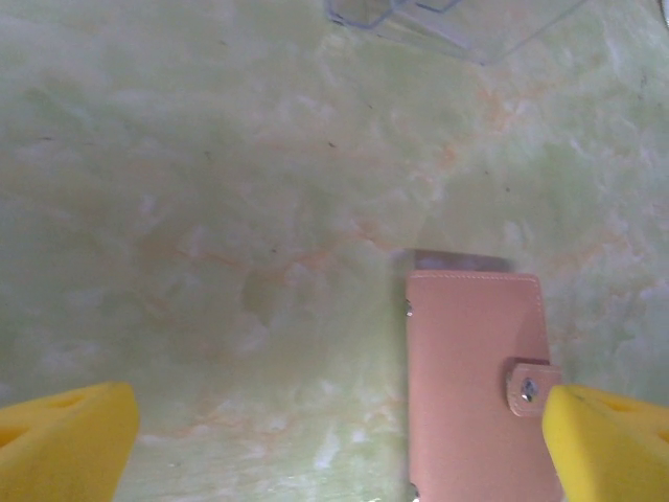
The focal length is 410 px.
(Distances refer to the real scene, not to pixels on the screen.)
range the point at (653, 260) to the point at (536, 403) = 17.7 cm.
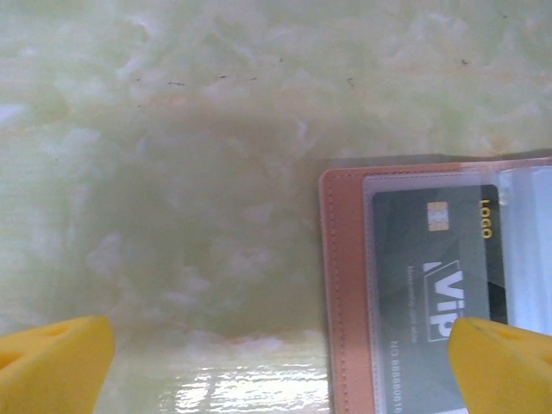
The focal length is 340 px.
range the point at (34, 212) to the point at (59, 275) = 2.3 cm.
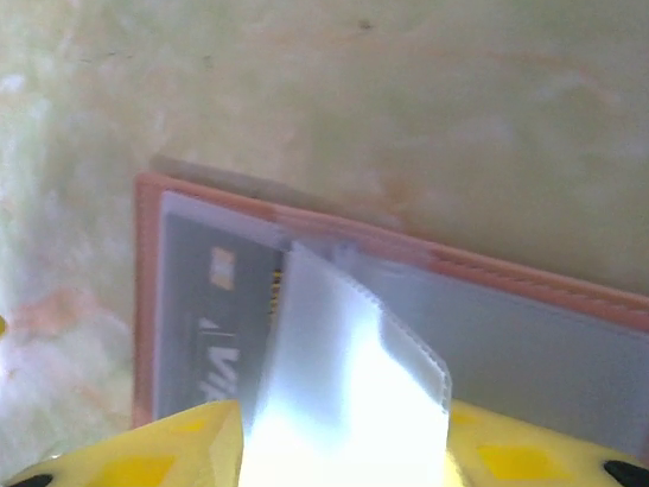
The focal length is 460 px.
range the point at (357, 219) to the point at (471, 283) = 3.1 cm.
